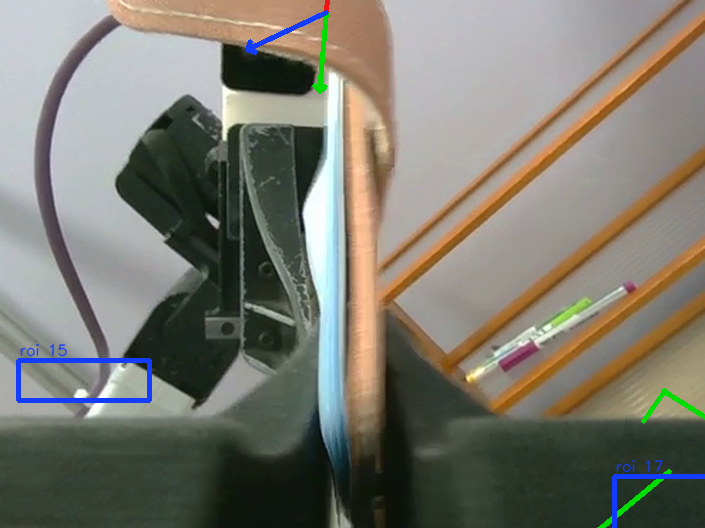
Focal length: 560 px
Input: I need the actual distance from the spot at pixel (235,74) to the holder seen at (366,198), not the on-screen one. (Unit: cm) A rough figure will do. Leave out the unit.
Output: 17
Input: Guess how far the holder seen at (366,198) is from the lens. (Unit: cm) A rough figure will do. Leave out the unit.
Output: 9
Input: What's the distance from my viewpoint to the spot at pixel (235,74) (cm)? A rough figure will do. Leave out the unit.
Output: 24
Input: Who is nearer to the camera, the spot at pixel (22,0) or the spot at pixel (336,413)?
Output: spot at pixel (336,413)
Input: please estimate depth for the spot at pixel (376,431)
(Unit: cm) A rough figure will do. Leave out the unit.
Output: 8
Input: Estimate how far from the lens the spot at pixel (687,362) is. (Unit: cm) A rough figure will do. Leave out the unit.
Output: 57
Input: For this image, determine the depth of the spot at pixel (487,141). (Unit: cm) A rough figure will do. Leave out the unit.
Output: 63
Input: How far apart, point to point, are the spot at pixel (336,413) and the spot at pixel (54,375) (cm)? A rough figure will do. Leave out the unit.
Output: 67
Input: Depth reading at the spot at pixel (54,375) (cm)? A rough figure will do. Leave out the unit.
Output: 65
